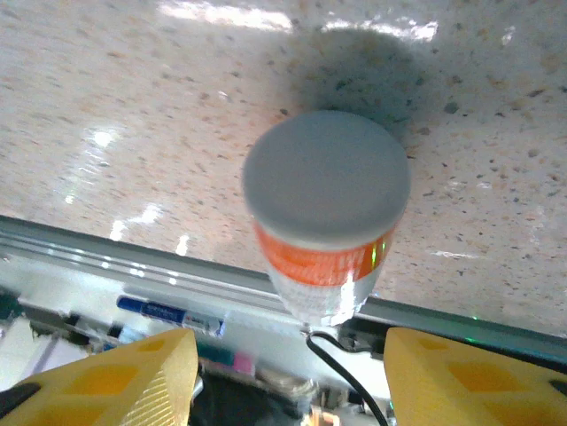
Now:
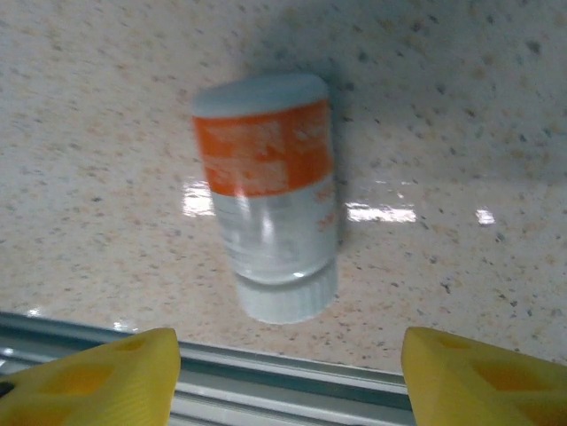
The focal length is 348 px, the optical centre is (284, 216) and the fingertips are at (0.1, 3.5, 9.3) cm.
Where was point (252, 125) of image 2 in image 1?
[340, 256]
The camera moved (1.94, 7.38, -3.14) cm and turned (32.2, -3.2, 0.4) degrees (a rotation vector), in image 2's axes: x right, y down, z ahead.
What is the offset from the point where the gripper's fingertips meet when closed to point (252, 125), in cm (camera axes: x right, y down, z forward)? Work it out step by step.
Match in image 1: (340, 256)
Lens distortion: small
Corrected for the turn = (340, 256) rotated by (-32.2, 3.2, -0.4) degrees = (380, 497)
Shift in y = 497 − 125 = 372 px
Pixels from centre = 497 − 216 = 281 px
Depth = (focal length × move down − pixels from centre × move ahead) ÷ shift = (348 × 7.38 − 281 × (-3.14)) ÷ 372 = (2568.24 − (-882.34)) ÷ 372 = 3450.58 ÷ 372 = 9.3 cm
Right of the camera = (x − centre x) × depth ÷ focal length = (252 − 284) × 9.3 ÷ 348 = -0.9 cm
Down from the camera = (y − centre y) × depth ÷ focal length = (125 − 216) × 9.3 ÷ 348 = -2.4 cm
Offset = (right, down, depth) − fingertips = (-0.9, -2.4, 9.3) − (0.1, 3.5, 9.3) = (-1.0, -5.9, 0.0) cm
Would the fingertips close on that exact spot? no
